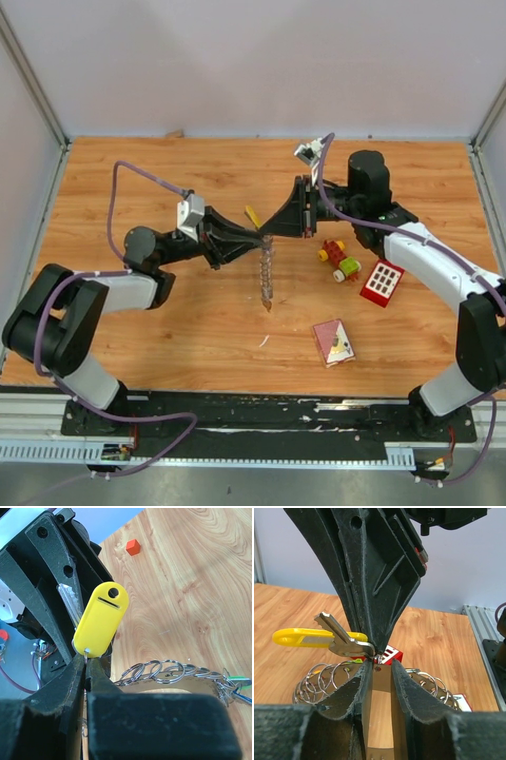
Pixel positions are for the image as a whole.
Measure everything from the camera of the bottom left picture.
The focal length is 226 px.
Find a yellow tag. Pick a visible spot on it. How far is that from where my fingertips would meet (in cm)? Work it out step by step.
Where the fingertips would meet: at (86, 659), depth ≈ 14.9 cm
Yellow tag: at (101, 618), depth ≈ 13.4 cm
Ahead = object depth - fingertip depth = 13.4 - 14.9 = -1.5 cm
Right of the fingertips ≈ 0.9 cm
Down from the fingertips ≈ -2.6 cm
Straight-line distance = √(ahead² + right² + down²) = √((-1.5)² + 0.9² + (-2.6)²) = 3.1 cm
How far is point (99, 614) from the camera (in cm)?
13.4
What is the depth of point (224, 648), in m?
0.334
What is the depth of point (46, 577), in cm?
17.7
